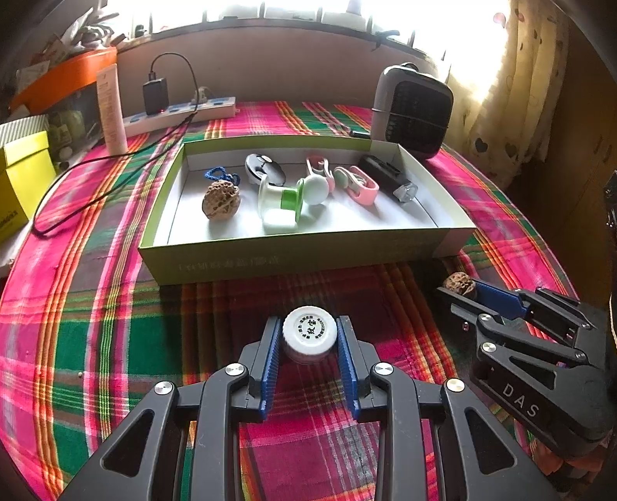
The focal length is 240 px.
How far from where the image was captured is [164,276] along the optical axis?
0.13 meters

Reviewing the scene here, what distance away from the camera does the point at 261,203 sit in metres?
0.16

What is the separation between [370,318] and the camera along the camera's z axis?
0.14 meters

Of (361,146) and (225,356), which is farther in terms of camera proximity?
(361,146)

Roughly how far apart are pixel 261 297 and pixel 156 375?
0.261 feet

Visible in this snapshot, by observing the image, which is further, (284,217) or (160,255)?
(284,217)

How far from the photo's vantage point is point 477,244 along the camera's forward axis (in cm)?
20.6

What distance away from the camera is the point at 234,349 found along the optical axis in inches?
4.59

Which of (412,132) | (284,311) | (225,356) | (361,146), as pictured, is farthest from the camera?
(412,132)

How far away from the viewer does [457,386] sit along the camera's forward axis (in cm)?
6.1

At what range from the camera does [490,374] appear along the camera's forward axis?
0.07m

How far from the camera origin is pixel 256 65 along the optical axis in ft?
1.45

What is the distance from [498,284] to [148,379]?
282 millimetres

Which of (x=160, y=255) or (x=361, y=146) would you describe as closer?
(x=160, y=255)

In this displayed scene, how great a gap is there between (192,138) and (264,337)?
1.009ft

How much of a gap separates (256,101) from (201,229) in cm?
42.5

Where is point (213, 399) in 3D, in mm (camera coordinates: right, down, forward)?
(-30, 46, 60)

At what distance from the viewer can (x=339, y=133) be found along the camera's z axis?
1.143 feet

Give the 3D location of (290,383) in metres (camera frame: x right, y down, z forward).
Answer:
(-0.009, 0.068, 0.108)

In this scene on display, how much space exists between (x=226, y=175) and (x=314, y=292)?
12.4 cm

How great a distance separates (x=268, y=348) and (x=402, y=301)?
99 millimetres

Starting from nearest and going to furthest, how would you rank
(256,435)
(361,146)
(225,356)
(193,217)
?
(256,435)
(225,356)
(193,217)
(361,146)

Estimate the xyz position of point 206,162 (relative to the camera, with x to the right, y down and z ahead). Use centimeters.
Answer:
(-10.5, -9.3, 22.0)
